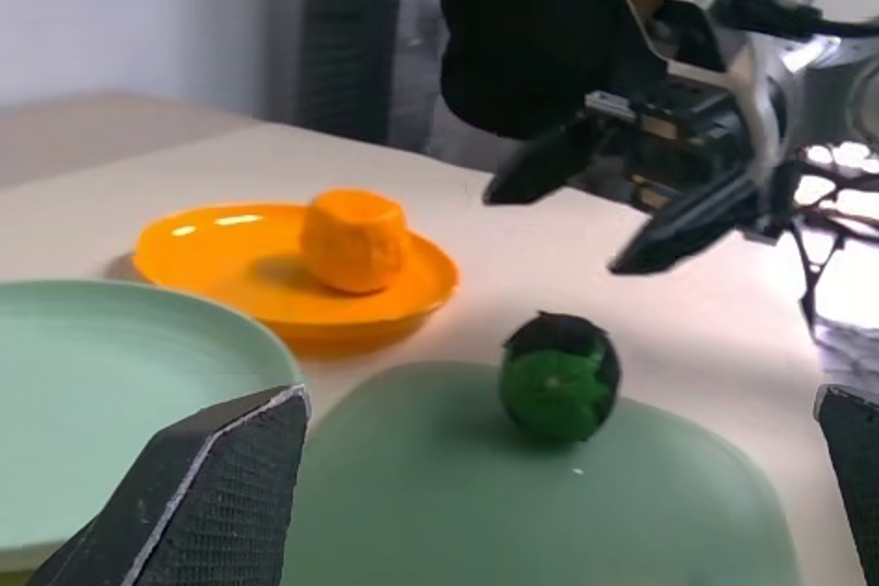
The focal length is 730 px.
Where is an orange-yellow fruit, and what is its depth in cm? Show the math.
Location: (358, 238)
Endpoints: (300, 234), (408, 249)
Size in the image = sqrt((408 - 300)^2 + (249 - 234)^2) = 109 px
Real size ≈ 6.6 cm
Distance = focal length * real size / size in the image = 730 * 6.6 / 109 = 44.2 cm
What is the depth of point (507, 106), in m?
0.912
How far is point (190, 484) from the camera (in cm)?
6.7
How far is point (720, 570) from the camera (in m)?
0.284
